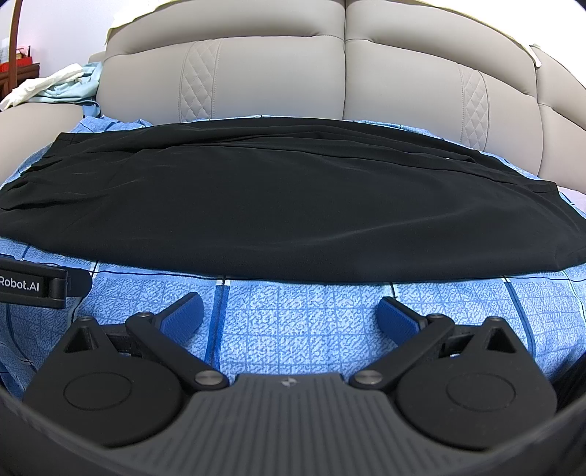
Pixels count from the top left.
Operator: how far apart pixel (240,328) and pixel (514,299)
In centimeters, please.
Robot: 20.8 cm.
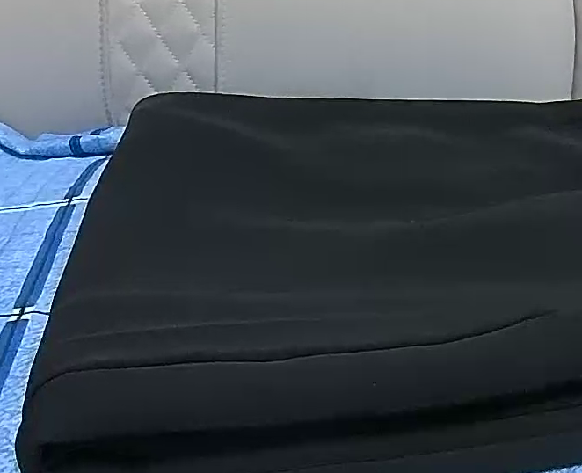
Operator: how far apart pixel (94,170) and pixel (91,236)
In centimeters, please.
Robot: 16.5 cm.
